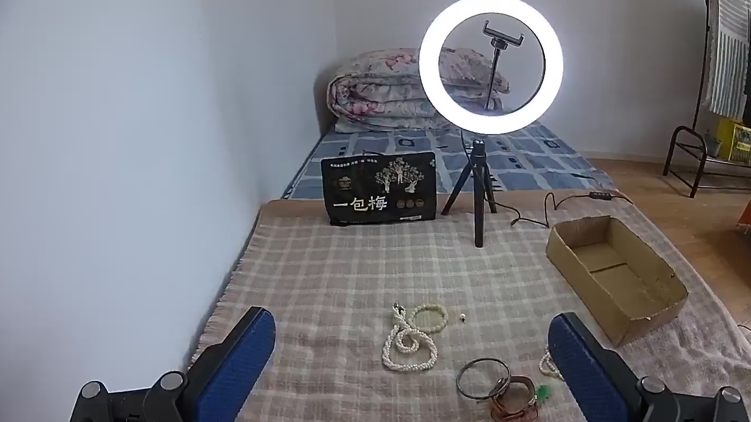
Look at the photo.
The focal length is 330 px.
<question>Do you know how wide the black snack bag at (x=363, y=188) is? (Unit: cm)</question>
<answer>14.3 centimeters</answer>
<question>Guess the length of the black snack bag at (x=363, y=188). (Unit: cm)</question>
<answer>23.5 centimeters</answer>
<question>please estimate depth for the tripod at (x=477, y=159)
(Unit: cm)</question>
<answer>62.7 centimeters</answer>
